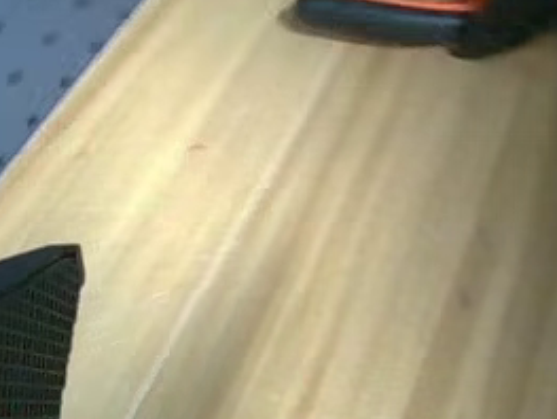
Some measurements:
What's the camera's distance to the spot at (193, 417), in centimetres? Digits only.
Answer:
26.2
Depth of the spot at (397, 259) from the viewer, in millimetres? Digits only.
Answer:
293
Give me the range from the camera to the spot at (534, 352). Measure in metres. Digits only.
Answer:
0.269
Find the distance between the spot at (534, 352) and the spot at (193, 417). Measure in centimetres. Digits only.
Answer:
11.1
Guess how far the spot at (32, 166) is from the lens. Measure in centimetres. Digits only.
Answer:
32.3
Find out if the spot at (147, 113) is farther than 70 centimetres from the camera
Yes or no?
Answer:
No.
